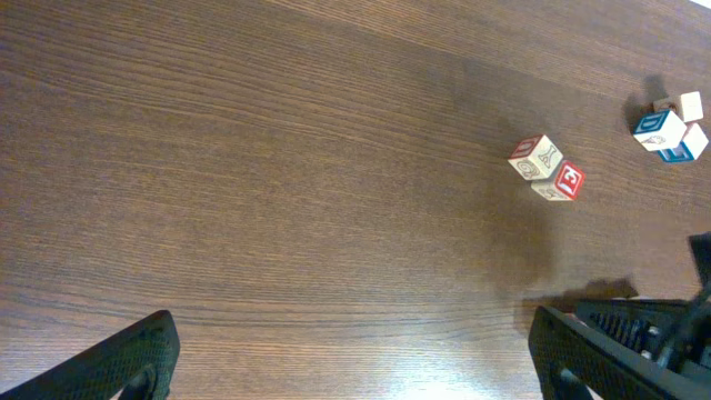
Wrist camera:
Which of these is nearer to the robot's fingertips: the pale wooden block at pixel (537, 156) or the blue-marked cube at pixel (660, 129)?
the pale wooden block
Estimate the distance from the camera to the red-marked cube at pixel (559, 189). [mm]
345mm
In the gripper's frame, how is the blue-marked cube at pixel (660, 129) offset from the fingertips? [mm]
right by 326mm, down by 28mm and forward by 309mm
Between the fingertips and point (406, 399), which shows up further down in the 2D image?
point (406, 399)
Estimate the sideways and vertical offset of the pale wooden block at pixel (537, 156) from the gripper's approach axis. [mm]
right by 169mm and down by 38mm
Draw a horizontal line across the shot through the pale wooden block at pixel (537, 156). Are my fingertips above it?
no
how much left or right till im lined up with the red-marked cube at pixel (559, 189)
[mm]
right by 195mm
